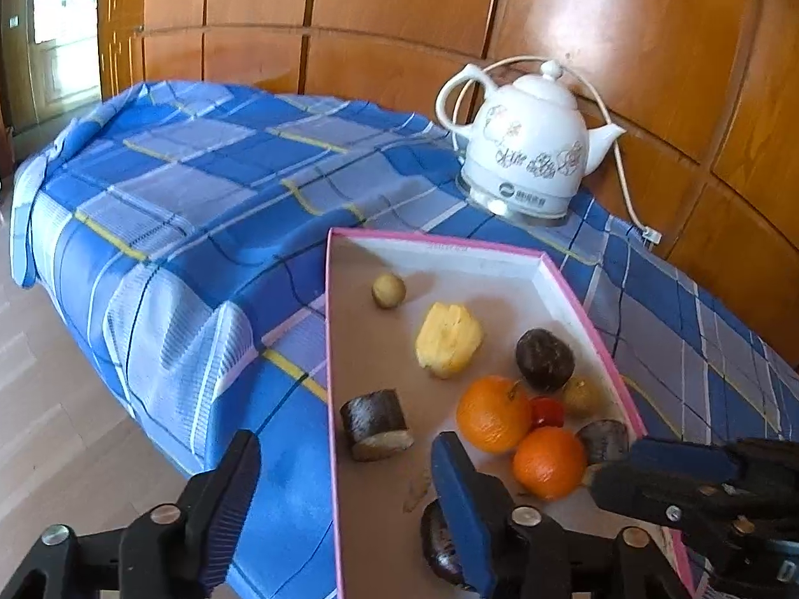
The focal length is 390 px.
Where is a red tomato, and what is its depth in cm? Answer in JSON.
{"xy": [546, 410], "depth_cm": 19.5}
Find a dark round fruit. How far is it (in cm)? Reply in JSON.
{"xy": [546, 361], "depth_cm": 21.8}
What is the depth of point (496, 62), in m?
0.473
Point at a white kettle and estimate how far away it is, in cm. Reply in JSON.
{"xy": [532, 148], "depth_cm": 35.0}
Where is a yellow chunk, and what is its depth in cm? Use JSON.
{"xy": [451, 335], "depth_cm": 22.3}
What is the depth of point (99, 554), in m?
0.063
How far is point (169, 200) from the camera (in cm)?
35.9
